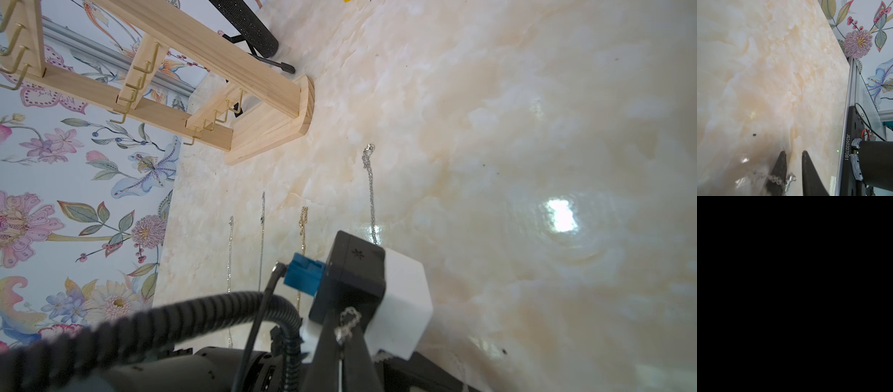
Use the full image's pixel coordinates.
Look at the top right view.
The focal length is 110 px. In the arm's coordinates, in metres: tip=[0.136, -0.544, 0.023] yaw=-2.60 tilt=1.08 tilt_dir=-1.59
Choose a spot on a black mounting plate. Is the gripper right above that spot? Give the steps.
Black mounting plate: pixel (849, 132)
Going straight down, the gripper lands at: (785, 156)
Gap right in the picture ≈ 0.150 m
Gap up in the picture ≈ 0.026 m
Picture right, in the arm's axes = (cos(yaw), sin(yaw)) = (cos(-2.60), sin(-2.60)) = (-0.857, -0.516)
Picture up, in the arm's axes = (-sin(yaw), cos(yaw)) = (0.516, -0.857)
Move = gap right · picture right + gap up · picture up = 0.150 · (-0.857, -0.516) + 0.026 · (0.516, -0.857) = (-0.115, -0.100) m
New position = tip + move = (0.136, -0.544) + (-0.115, -0.100) = (0.021, -0.644) m
Distance to move = √((-0.115)² + (-0.100)²) = 0.152 m
Lined up (within 0.02 m)? 0.152 ≥ 0.02, so no
